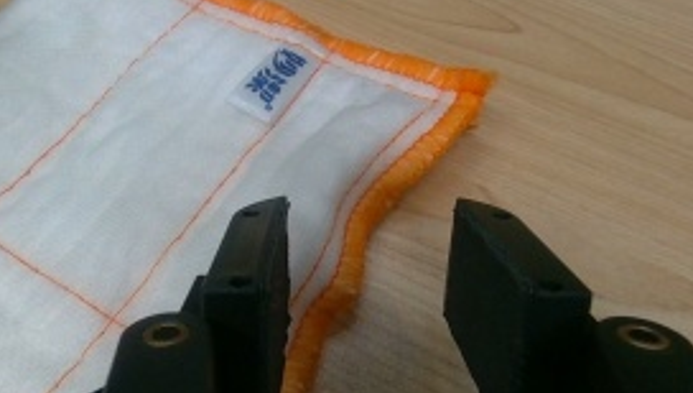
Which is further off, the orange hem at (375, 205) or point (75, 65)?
point (75, 65)
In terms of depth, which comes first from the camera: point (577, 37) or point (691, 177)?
point (691, 177)
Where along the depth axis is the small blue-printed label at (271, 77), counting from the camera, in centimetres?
15.3
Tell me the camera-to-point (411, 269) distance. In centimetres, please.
13.0
